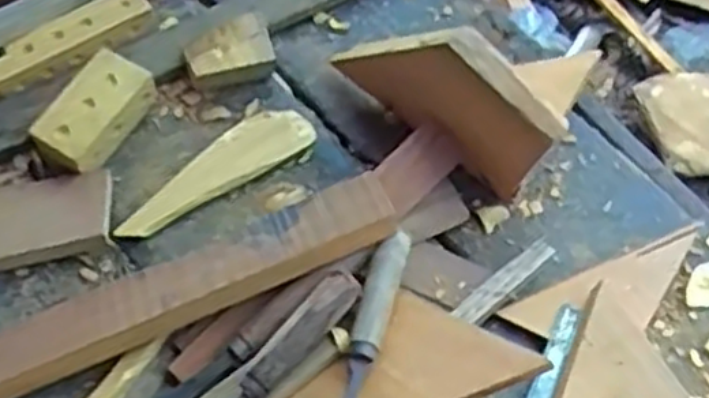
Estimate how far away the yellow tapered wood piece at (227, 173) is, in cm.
82.3
